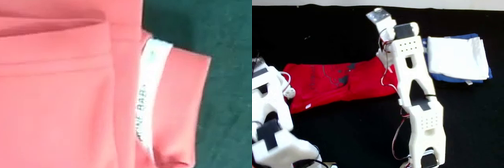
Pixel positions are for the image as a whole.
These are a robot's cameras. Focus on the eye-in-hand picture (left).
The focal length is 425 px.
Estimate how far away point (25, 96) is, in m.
0.172
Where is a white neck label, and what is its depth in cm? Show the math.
Pixel: (146, 95)
Opposite edges: (141, 143), (158, 40)
Apparent size = √((158 − 141)² + (143 − 40)²) = 104 px
Real size ≈ 4.4 cm
Distance from the camera = focal length × real size ÷ apparent size = 425 × 4.4 ÷ 104 = 18.0 cm
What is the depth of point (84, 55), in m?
0.168
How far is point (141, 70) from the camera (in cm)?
17.4
